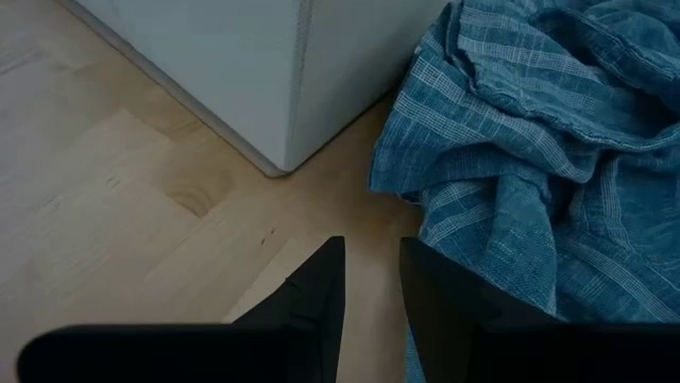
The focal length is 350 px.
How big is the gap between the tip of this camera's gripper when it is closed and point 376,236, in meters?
0.086

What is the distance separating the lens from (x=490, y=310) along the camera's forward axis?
0.206ft

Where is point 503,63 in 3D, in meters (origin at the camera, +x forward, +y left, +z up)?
(0.163, -0.077, 0.063)

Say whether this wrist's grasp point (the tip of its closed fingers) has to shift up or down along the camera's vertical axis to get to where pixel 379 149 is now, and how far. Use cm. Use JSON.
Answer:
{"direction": "up", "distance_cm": 4.0}

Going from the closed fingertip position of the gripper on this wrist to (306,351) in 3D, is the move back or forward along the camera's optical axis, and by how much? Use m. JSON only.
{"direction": "back", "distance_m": 0.062}

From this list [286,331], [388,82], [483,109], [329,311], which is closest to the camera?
[286,331]

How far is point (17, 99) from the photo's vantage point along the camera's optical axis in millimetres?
195

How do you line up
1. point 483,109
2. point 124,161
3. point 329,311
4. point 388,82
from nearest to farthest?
point 329,311 < point 483,109 < point 124,161 < point 388,82

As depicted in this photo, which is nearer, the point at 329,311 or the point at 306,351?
the point at 306,351

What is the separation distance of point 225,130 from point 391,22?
11.4cm

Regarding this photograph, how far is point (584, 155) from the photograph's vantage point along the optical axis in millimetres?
165

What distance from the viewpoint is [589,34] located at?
0.179 m

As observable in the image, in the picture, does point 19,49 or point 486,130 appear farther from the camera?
point 19,49

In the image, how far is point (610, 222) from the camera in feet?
0.600

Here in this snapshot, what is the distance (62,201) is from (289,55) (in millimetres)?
138

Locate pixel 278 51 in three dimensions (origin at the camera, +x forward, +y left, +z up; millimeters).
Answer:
(136, 25, 57)

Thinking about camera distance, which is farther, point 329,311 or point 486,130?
point 486,130

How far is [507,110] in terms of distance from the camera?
14.8cm

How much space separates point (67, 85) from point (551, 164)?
0.273 m

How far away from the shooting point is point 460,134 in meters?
0.151

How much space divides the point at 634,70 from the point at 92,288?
0.913ft

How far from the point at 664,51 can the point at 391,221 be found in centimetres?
20.1

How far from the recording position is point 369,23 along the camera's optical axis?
159 mm

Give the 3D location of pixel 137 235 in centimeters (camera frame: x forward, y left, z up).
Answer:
(16.9, 10.2, -2.0)

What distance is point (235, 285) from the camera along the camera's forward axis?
0.166 metres

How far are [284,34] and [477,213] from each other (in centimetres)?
11.6

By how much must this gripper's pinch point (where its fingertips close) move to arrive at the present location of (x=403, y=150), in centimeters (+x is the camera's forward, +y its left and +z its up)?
(4.9, -1.8, 4.0)
